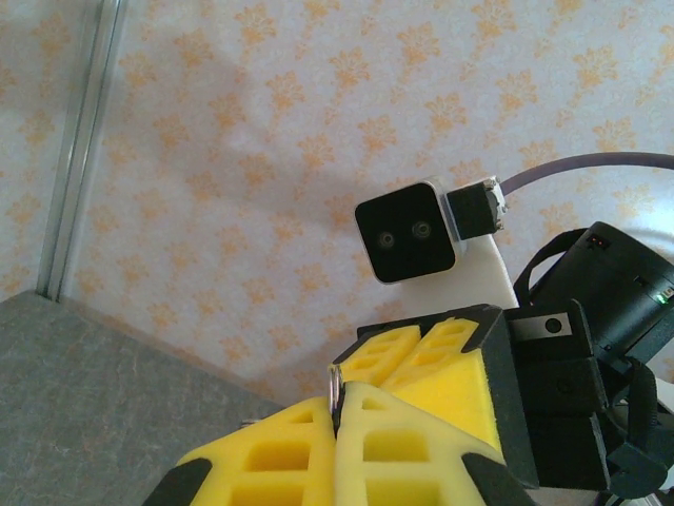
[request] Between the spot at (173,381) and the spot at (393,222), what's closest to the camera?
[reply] the spot at (393,222)
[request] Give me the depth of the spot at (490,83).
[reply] 54.1 cm
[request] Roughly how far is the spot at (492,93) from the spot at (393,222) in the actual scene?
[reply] 44.3 cm
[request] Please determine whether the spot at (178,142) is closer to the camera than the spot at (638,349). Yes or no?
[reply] no
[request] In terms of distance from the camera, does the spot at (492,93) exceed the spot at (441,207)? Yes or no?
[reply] yes
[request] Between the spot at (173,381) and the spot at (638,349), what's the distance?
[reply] 61.7 cm
